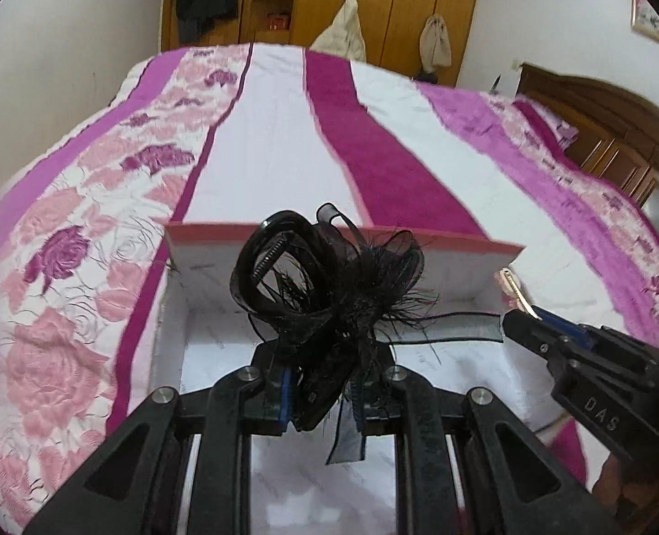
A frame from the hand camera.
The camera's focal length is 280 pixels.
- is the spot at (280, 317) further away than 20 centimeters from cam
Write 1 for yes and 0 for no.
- 0
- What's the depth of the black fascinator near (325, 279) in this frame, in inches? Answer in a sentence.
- From where the picture was taken, the black fascinator near (325, 279) is about 3.8 inches away.
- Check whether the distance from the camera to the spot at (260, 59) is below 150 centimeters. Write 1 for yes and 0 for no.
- 1
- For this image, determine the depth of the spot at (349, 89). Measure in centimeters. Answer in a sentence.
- The camera is separated from the spot at (349, 89) by 80.7 centimeters.
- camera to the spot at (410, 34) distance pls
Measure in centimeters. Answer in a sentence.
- In camera coordinates, the spot at (410, 34) has a depth of 172.6 centimeters.
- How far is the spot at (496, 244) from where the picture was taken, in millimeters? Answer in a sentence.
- The distance between the lens and the spot at (496, 244) is 194 millimeters.
